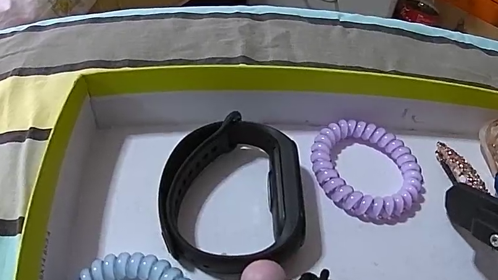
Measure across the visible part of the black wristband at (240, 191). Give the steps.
Real span ~ 5.3 cm
Edges: (158, 202), (302, 184)
Apparent span = sqrt((302 - 158)**2 + (202 - 184)**2) = 145 px
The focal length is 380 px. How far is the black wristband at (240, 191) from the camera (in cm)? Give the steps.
Depth = focal length * real span / apparent span = 380 * 5.3 / 145 = 13.9 cm
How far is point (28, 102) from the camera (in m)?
0.168
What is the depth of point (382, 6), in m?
0.831
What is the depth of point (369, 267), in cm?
14.8
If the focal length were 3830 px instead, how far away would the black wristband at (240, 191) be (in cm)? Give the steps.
Depth = focal length * real span / apparent span = 3830 * 5.3 / 145 = 140.0 cm
